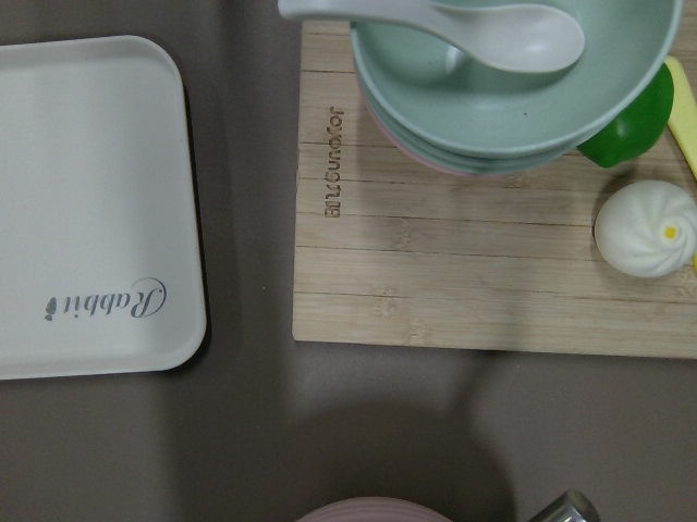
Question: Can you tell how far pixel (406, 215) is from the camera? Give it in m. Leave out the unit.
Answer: 0.329

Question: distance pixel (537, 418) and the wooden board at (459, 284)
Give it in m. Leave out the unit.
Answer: 0.115

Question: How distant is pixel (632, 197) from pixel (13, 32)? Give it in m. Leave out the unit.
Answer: 0.415

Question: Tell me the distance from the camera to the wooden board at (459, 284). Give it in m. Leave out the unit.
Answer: 0.333

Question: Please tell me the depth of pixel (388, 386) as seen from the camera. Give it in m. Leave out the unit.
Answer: 0.356

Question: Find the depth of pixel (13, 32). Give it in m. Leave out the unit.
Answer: 0.337

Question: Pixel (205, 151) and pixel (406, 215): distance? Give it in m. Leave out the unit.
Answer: 0.144

